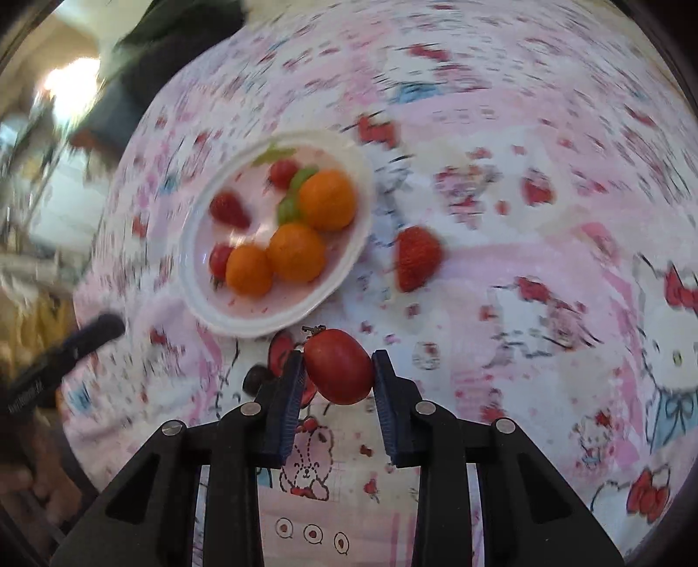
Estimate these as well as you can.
| camera depth of the surface at <477, 333> | 5.4 in |
| distance camera to the red cherry tomato at <339, 367> | 4.4 in |
| viewer distance to the surface at <160, 470> | 1.7 in |
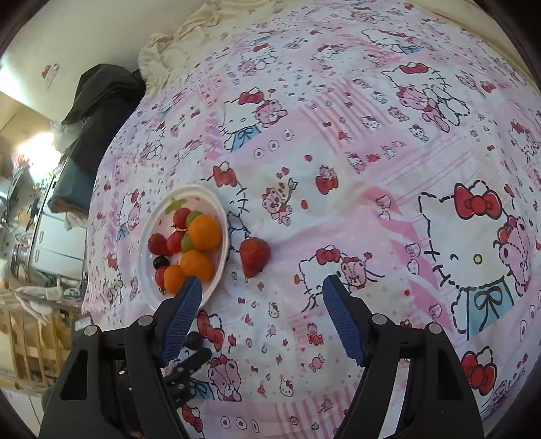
| camera depth of the loose strawberry at <254, 256> | 8.1 in |
| distance camera to the dark grape at <193, 339> | 8.8 in |
| viewer distance to the surface at <257, 116> | 11.2 in |
